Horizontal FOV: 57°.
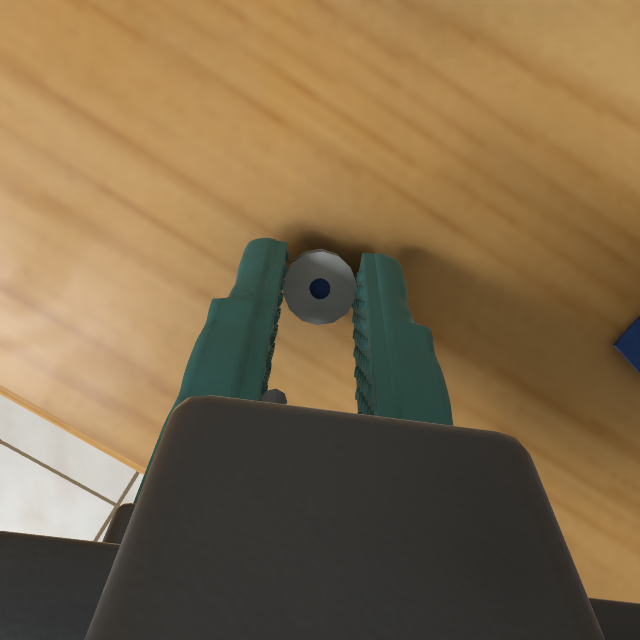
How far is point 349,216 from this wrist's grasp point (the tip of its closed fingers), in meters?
0.022

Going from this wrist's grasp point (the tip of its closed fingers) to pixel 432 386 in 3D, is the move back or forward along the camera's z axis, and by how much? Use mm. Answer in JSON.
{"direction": "back", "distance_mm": 57}

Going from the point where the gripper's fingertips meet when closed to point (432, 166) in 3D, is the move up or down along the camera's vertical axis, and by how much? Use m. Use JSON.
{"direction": "up", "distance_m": 0.032}

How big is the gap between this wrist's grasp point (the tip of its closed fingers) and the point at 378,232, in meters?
0.025

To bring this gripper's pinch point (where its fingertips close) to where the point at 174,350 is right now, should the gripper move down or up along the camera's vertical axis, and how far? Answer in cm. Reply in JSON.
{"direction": "down", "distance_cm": 2.3}

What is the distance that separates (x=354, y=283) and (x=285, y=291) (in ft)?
0.063

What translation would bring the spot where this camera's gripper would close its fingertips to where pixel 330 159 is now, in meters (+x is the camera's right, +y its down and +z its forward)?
(0.003, -0.034, 0.007)

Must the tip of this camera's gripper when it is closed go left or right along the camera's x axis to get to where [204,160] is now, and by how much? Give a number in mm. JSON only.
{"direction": "left", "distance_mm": 34}

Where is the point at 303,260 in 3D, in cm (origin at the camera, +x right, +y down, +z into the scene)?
(-0.4, -1.6, 16.2)

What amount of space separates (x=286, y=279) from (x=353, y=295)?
19 mm

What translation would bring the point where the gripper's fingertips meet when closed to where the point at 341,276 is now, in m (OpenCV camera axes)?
(0.006, 0.001, -0.005)

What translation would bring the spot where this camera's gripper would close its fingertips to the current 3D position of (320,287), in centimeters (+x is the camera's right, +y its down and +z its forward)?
(0.0, 0.4, -0.4)

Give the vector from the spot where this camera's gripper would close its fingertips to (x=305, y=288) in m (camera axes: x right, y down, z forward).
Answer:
(-0.004, 0.005, -0.005)

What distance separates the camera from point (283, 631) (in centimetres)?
3.3

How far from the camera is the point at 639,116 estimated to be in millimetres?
175

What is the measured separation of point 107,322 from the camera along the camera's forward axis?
0.597 feet

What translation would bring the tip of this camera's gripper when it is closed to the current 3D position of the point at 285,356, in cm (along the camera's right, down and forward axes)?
(-1.1, 2.5, 1.7)

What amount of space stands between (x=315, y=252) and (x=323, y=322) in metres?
0.019

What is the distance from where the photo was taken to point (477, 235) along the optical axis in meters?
0.180

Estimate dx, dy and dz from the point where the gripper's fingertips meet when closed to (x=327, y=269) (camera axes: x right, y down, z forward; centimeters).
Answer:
(0.2, -0.1, -0.6)
